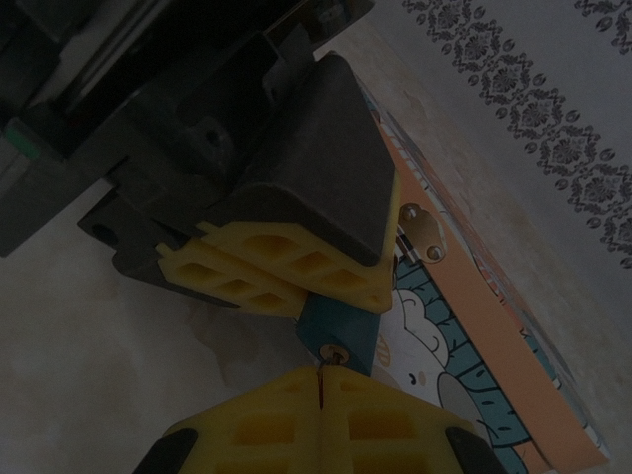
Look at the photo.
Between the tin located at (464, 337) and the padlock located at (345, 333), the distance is 0.051 m.
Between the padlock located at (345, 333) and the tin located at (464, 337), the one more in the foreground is the padlock.
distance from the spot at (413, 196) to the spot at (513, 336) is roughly 0.057 m
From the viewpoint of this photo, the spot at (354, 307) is 0.110 m away.
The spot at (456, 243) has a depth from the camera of 0.132 m.
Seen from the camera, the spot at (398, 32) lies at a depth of 0.573 m.
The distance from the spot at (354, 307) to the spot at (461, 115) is 0.511 m.
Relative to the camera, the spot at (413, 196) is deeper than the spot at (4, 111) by 0.071 m.
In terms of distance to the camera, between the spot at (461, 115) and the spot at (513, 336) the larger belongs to the spot at (461, 115).
